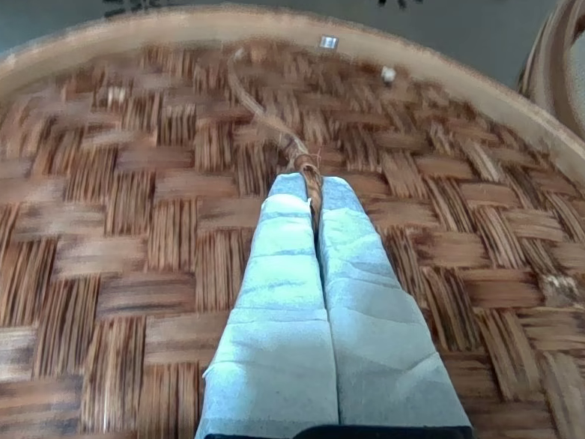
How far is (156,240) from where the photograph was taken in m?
0.148

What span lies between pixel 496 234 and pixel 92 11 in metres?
0.441

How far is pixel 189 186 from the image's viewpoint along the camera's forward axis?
6.45 inches

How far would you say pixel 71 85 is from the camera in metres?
0.186

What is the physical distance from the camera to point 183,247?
5.80 inches

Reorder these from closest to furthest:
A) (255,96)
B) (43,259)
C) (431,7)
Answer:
(43,259) → (255,96) → (431,7)

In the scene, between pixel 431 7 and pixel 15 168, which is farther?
pixel 431 7

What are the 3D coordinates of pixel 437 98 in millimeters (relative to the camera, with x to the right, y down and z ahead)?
(61, -51, 207)

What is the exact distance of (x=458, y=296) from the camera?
0.151 m

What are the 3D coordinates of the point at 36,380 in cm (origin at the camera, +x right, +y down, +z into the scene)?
(-6.4, 4.0, 11.8)

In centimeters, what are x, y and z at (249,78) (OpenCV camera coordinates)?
(-1.8, -5.9, 20.0)

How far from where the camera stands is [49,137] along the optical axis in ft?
0.560

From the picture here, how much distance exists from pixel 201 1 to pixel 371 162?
1.248ft

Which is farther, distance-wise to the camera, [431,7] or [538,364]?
[431,7]

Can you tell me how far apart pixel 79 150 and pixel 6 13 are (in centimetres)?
37.7

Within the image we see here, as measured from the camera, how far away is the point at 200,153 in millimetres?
173

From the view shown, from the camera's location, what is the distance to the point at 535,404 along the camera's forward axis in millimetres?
133

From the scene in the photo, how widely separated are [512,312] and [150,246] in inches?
4.38

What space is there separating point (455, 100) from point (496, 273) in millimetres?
84

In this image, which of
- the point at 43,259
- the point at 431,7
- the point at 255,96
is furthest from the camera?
the point at 431,7

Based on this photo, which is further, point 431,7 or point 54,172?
point 431,7

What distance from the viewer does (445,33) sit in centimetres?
52.6

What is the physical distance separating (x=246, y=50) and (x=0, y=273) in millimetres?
134
